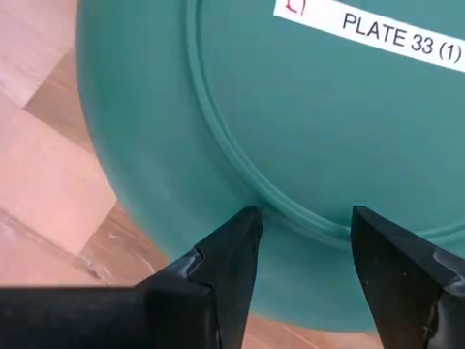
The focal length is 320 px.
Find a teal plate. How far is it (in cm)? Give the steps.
Location: (250, 111)
Edges: (330, 34), (330, 329)
Apparent size = 329 - 34 = 295 px
True size ≈ 12.1 cm
Distance from the camera = focal length * true size / apparent size = 320 * 12.1 / 295 = 13.1 cm
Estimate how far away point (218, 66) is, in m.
0.119
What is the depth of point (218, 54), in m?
0.119
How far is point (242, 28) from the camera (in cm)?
12.2
